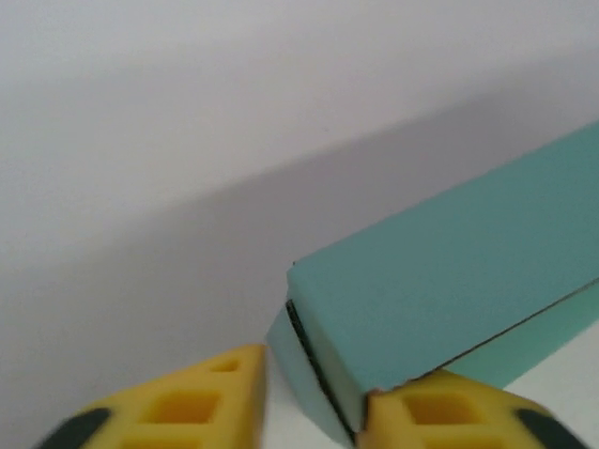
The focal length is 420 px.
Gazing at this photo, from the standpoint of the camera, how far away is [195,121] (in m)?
0.21

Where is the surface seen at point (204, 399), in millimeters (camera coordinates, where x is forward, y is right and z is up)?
(71, -16, -29)

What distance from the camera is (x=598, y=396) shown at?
198 millimetres

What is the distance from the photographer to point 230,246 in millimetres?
198

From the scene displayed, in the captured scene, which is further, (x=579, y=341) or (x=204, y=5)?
(x=204, y=5)

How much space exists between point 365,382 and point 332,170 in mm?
160

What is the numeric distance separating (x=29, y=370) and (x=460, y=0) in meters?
0.32

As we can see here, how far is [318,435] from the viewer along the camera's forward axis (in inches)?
6.93

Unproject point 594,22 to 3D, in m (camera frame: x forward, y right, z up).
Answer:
(0.286, 0.211, 0.144)

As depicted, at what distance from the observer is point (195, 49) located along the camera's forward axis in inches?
9.00

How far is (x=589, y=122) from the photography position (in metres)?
0.26

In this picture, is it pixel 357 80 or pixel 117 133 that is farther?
pixel 357 80

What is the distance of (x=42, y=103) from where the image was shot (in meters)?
0.21

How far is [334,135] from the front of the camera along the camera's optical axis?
0.23 meters

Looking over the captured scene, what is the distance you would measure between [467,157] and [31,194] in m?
0.22

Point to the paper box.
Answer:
[488, 265]

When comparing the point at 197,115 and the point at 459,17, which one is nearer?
the point at 197,115

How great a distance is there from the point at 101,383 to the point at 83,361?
1.1cm
